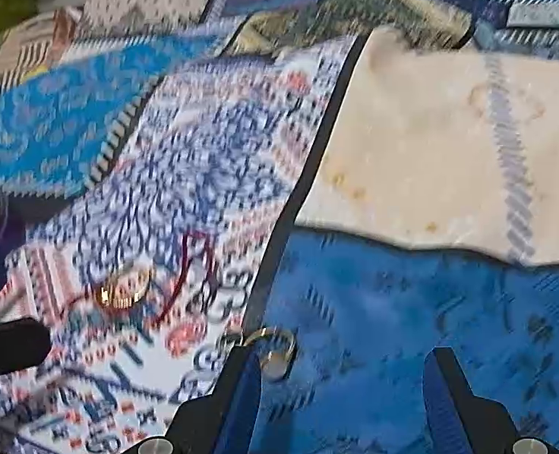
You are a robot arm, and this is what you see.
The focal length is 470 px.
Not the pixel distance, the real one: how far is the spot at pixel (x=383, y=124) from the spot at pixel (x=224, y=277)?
13.4 centimetres

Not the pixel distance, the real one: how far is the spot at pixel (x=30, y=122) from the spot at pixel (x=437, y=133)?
33.9 centimetres

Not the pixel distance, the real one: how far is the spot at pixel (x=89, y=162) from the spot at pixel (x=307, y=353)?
24.1 centimetres

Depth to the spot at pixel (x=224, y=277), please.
18.7 centimetres

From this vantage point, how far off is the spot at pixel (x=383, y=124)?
25.9 centimetres

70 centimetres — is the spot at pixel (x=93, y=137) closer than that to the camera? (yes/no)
yes

